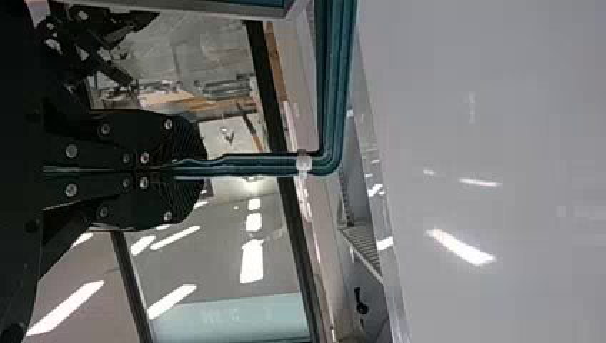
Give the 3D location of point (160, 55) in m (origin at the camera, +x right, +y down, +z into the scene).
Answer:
(-0.374, -0.303, 0.808)

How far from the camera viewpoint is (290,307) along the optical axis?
82.2 cm

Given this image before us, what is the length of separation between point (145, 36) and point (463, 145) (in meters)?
0.850

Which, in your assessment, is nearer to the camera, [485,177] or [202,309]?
[485,177]

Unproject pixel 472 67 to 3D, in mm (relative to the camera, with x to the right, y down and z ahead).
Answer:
(131, -79, 238)

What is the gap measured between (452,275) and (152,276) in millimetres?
864

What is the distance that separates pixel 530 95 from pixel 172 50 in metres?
0.806

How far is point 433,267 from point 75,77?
0.688 m

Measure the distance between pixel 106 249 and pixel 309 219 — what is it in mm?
686

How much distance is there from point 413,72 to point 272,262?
68.3 cm

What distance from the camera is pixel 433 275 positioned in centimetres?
25.9

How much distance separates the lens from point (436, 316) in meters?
0.262

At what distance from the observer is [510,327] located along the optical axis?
0.855 ft

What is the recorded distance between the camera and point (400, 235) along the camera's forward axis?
255 millimetres

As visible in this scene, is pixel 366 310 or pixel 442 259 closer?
pixel 442 259

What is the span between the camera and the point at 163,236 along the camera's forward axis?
86.0cm

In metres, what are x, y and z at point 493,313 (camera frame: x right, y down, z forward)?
(0.162, 0.122, 0.260)

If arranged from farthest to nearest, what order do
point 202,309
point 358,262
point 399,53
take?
point 202,309 → point 358,262 → point 399,53

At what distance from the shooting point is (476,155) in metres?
0.247

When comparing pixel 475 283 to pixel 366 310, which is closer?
pixel 475 283

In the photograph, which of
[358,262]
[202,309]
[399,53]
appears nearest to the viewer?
[399,53]

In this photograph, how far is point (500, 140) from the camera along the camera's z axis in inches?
9.58

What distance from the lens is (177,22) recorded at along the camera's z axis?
0.791m
